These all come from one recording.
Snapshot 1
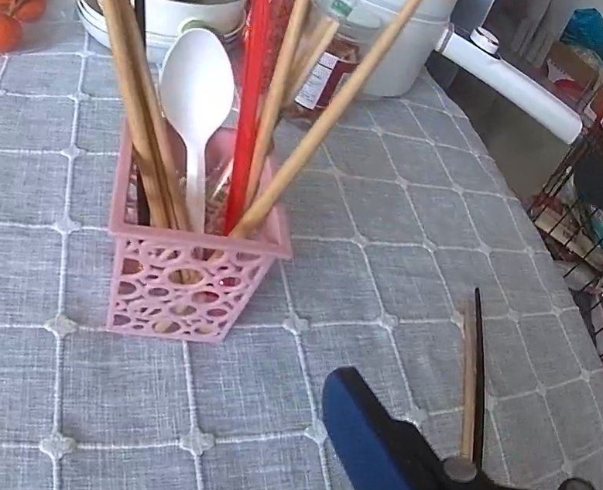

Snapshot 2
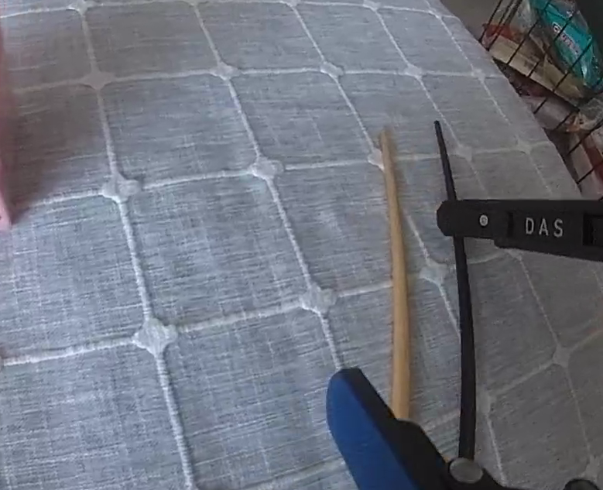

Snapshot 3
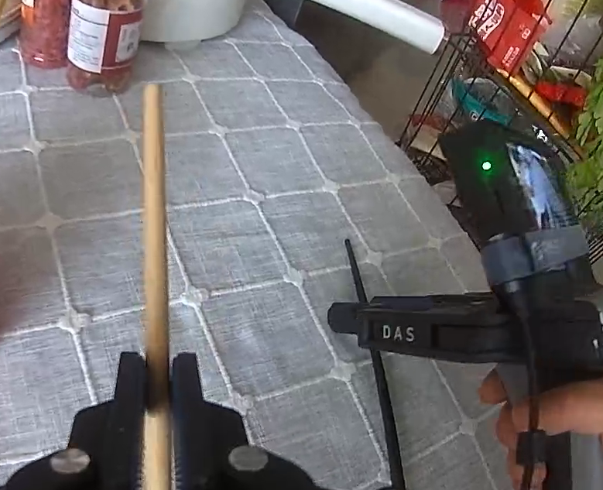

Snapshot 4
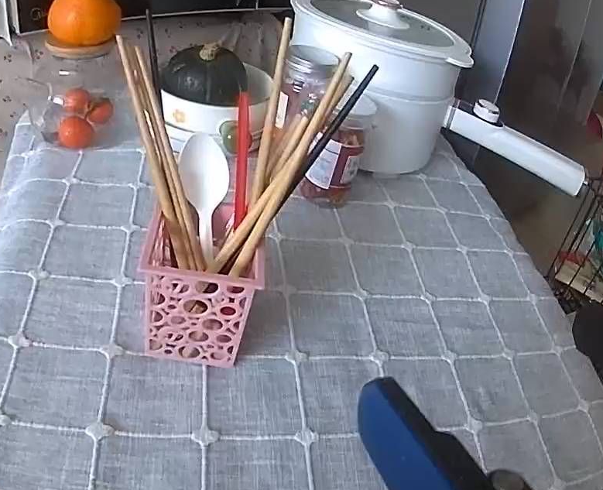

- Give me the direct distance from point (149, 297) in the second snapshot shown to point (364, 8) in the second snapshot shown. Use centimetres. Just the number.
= 28.1
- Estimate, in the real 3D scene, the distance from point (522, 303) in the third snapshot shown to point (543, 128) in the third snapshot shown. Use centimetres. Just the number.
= 35.5
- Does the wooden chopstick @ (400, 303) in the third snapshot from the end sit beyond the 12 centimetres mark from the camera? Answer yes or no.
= Yes
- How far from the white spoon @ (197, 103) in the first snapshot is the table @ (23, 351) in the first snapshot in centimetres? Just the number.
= 15.8
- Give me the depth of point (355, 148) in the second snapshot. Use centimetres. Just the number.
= 26.3
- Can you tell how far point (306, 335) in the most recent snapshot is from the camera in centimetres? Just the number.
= 38.6
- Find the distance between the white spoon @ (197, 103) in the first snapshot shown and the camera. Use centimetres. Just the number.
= 21.4
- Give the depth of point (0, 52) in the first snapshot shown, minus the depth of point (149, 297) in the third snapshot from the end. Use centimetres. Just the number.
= 16.0
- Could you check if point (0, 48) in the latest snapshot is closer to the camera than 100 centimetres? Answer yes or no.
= Yes
